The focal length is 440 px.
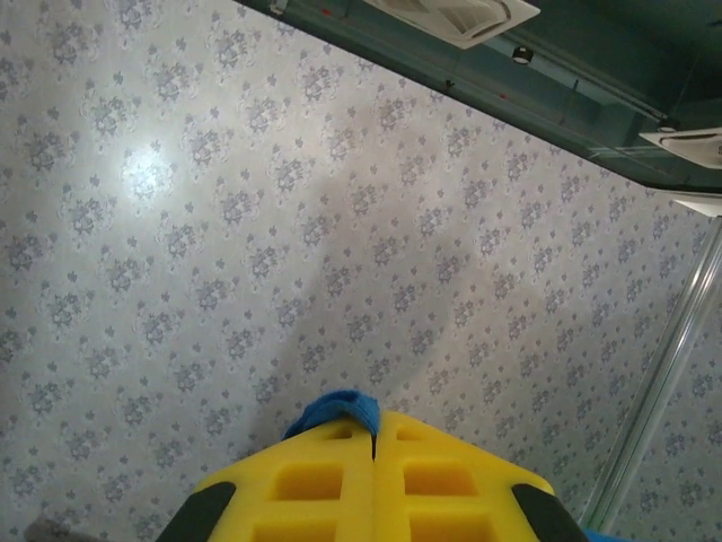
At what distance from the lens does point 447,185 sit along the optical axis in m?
0.695

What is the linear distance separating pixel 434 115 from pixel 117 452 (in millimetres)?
684

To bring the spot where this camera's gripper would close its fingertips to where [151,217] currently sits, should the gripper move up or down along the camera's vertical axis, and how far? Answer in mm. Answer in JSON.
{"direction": "up", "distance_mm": 107}

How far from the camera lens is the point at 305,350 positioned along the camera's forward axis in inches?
27.21

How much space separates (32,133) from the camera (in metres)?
0.523

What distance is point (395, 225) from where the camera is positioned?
68.6cm

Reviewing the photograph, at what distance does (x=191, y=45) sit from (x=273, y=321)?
38.4 centimetres

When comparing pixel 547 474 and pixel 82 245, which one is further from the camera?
pixel 547 474

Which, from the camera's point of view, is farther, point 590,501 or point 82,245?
point 590,501

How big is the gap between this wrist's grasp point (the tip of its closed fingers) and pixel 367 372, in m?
0.652

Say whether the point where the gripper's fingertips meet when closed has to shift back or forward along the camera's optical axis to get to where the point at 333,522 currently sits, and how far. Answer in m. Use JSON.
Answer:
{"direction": "back", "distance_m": 0.035}

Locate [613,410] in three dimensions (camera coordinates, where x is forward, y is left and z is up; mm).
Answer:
(917, -516, -290)

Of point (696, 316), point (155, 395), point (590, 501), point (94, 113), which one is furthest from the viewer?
point (590, 501)

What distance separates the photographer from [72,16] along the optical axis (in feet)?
1.666

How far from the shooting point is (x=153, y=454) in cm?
66.0

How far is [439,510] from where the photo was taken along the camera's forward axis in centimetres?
5.8

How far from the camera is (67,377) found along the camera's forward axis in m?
0.600

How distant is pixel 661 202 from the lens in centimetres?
82.5

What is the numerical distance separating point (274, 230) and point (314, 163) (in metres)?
0.112

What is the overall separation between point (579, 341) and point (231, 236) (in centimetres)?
66.6

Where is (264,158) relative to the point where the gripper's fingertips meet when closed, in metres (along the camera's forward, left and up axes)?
(0.514, 0.141, 0.190)

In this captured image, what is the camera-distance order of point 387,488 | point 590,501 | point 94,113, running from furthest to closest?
point 590,501
point 94,113
point 387,488

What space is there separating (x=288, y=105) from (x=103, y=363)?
43.7cm

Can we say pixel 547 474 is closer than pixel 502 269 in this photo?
No

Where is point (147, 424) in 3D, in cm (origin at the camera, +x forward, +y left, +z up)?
(64.6, 32.3, -22.4)

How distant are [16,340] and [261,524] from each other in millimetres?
681

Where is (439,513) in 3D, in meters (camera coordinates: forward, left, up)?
(0.058, -0.010, -0.032)
